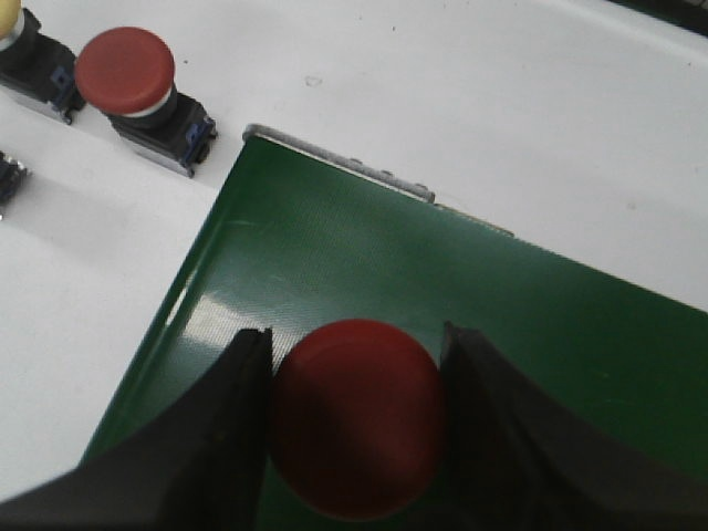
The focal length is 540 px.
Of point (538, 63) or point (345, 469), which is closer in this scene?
point (345, 469)

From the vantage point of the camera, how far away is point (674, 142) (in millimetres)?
296

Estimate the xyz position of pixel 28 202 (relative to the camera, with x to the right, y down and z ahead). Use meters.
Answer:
(-0.165, -0.019, 0.277)

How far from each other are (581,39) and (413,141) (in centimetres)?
11.7

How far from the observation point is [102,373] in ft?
0.843

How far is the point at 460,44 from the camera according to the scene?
308 millimetres

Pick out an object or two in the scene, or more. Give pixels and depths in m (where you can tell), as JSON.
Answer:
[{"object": "green belt", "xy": [466, 322]}, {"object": "red button", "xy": [358, 415], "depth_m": 0.111}, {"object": "white tabletop", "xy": [520, 110], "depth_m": 0.298}]

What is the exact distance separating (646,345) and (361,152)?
0.530ft

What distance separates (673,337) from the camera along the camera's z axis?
0.197 m

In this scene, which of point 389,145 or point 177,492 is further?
point 389,145

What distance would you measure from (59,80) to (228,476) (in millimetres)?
246

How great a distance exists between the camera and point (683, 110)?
30.2 cm

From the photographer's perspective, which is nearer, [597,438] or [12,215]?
[597,438]

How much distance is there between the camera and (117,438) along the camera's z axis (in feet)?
0.603

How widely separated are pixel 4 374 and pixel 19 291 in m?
0.039

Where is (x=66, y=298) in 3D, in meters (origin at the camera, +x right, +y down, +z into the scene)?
(-0.140, 0.028, 0.265)

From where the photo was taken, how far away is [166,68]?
0.216m

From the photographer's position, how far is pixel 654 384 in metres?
0.193
